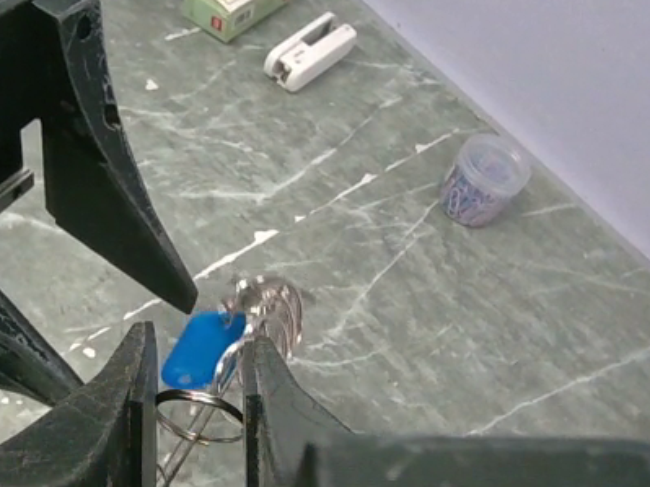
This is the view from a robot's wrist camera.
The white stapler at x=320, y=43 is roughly 4 centimetres across.
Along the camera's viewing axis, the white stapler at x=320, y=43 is 60 centimetres out.
